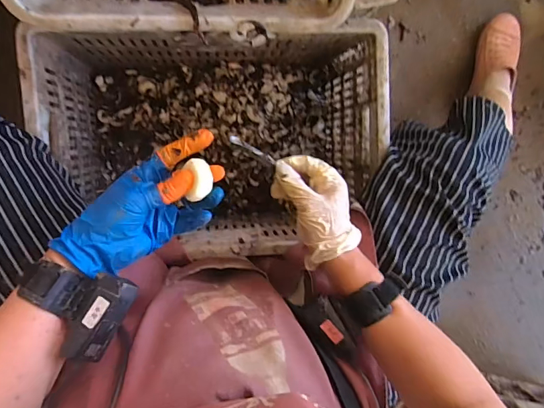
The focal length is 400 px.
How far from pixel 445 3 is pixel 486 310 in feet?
2.266

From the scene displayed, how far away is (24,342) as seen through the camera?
12.66 inches

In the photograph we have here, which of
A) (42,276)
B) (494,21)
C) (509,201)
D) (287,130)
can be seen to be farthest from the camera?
(509,201)

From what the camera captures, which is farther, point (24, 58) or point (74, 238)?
point (24, 58)

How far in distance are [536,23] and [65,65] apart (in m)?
0.959

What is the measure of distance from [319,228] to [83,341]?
235mm

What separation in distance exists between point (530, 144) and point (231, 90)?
691 millimetres

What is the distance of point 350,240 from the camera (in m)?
0.423

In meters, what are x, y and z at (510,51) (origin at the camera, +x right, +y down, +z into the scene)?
(0.483, -0.310, 0.805)

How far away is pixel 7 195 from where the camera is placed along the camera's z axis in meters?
0.413

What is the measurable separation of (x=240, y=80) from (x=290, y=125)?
12.9 cm

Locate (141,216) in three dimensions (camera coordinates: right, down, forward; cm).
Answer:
(-11.8, 1.0, 36.2)

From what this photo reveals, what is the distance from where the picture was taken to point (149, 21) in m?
0.406

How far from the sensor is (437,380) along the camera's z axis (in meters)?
0.373

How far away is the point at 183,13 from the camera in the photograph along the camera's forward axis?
41.4 cm

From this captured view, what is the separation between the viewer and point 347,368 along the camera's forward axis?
1.388ft

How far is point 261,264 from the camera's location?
55.1 centimetres

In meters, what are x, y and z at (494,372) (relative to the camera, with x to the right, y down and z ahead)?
(0.516, 0.391, 0.962)

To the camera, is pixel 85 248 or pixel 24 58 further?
pixel 24 58

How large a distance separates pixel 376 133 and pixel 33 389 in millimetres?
482

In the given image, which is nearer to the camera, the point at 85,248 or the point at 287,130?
the point at 85,248

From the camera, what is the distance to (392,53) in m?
0.830

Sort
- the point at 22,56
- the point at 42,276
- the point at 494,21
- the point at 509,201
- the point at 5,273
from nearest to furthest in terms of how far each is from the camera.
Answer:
1. the point at 42,276
2. the point at 5,273
3. the point at 22,56
4. the point at 494,21
5. the point at 509,201
